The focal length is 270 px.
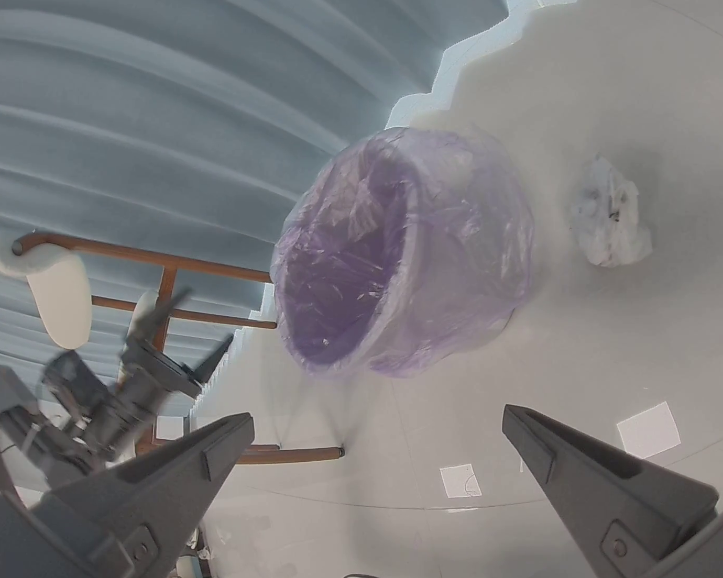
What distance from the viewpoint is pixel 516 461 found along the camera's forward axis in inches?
10.58

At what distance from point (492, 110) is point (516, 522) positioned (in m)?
0.614

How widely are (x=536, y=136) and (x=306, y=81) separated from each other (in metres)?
0.444

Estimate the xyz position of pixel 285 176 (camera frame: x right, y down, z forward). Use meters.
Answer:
(-0.194, -0.282, 0.645)

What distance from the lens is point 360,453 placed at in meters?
0.498

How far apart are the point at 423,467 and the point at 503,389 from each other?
190 millimetres

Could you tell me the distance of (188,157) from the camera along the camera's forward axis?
54.7 centimetres

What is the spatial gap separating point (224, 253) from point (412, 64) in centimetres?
75.2

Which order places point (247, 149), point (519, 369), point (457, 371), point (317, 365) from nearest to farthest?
point (317, 365) < point (519, 369) < point (457, 371) < point (247, 149)

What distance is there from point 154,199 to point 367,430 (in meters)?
0.747

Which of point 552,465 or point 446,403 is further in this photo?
point 446,403

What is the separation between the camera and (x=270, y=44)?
0.406 metres

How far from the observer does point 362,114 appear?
55.5 cm

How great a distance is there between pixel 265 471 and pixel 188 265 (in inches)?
30.12

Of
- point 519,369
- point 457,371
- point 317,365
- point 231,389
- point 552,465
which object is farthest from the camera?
point 231,389

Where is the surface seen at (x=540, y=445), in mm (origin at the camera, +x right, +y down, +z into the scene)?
(53, 48, 65)

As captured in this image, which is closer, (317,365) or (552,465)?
(552,465)

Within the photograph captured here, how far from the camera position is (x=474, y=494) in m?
0.296

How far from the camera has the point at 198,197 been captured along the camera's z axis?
646 millimetres

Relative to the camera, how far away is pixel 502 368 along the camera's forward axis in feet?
1.038

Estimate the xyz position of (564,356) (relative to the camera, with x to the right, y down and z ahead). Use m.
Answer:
(0.229, 0.078, 0.255)

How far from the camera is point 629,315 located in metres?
0.203

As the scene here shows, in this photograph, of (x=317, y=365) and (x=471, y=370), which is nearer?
(x=317, y=365)
